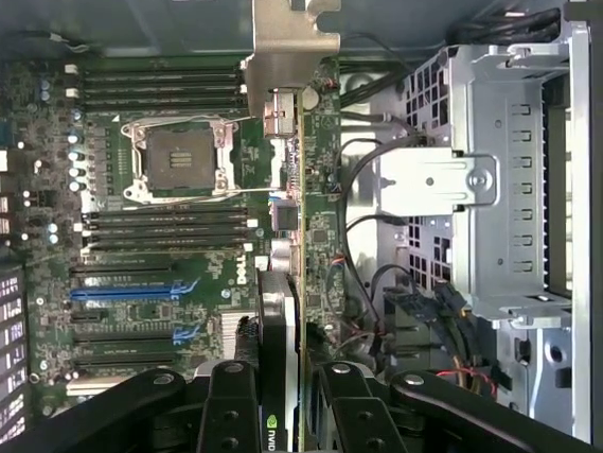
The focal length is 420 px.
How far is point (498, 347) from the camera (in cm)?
29.6
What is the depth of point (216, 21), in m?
0.301
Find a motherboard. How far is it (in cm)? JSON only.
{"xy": [142, 201], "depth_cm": 36.9}
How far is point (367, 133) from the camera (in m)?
0.389
